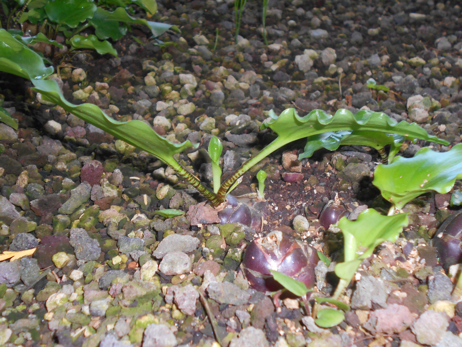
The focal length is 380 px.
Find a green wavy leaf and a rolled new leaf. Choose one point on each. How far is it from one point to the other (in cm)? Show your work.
Green wavy leaf: pixel (343, 125), depth ≈ 34.8 cm
Rolled new leaf: pixel (215, 160), depth ≈ 37.0 cm
Difference in the image plane ≈ 12.2 cm
Depth difference = 37.0 - 34.8 = 2.2 cm
Straight-line distance = √(difference in the image plane² + depth difference²) = √(12.2² + 2.2²) = 12.4 cm
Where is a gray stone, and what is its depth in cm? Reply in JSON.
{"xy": [176, 244], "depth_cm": 34.8}
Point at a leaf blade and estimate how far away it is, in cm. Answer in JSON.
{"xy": [92, 44], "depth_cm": 51.2}
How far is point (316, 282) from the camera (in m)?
0.316
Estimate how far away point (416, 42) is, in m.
0.689
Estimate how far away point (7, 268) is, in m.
0.326
